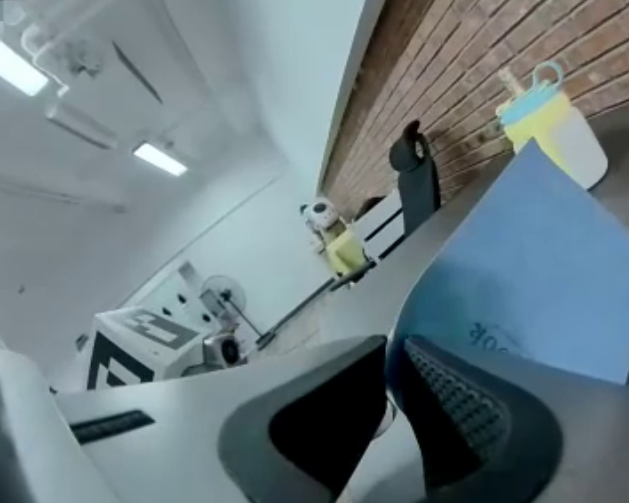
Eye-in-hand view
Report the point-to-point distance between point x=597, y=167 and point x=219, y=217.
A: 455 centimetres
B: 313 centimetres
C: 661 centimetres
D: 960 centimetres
A
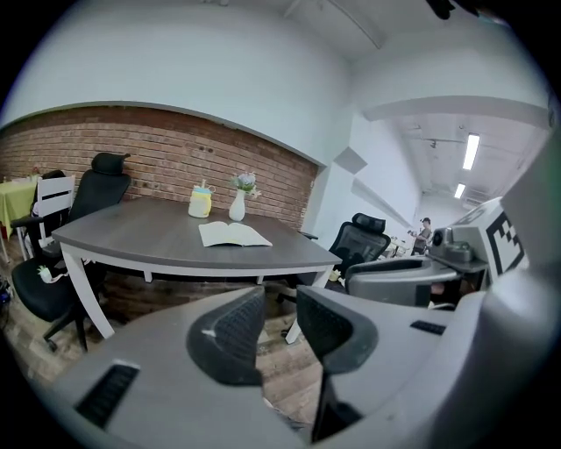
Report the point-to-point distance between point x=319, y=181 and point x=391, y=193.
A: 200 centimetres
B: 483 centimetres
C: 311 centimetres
A
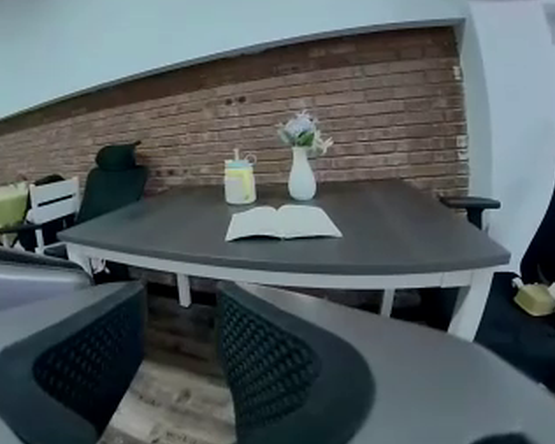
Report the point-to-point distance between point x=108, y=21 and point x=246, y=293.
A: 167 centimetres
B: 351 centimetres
A
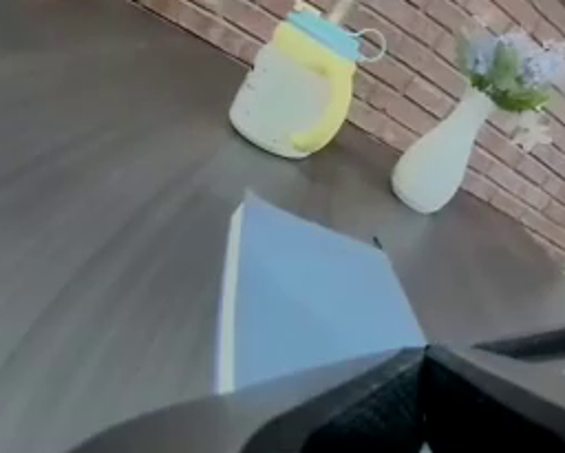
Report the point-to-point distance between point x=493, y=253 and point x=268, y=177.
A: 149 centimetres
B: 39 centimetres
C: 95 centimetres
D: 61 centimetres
B
